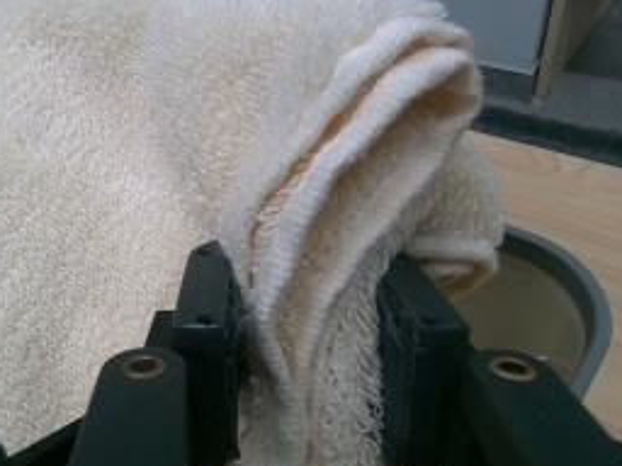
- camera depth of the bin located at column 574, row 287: 7.6 inches
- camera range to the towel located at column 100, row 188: 4.1 inches
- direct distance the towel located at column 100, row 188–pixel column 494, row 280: 6.7 inches
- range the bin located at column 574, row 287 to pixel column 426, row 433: 5.3 inches
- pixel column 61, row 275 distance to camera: 3.8 inches
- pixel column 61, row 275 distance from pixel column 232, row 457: 1.9 inches
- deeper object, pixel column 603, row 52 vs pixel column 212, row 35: pixel column 603, row 52
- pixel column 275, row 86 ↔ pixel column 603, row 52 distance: 63.5 inches
